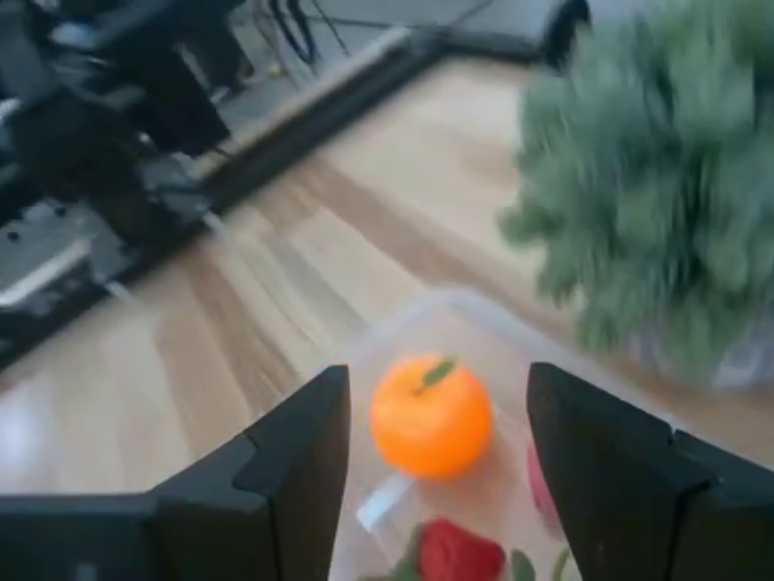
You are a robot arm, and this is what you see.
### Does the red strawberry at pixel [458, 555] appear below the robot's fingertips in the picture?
Yes

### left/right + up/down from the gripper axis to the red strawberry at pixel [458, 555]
Right by 1.3 cm; down by 9.5 cm

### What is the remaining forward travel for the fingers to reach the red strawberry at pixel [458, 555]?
4.4 cm

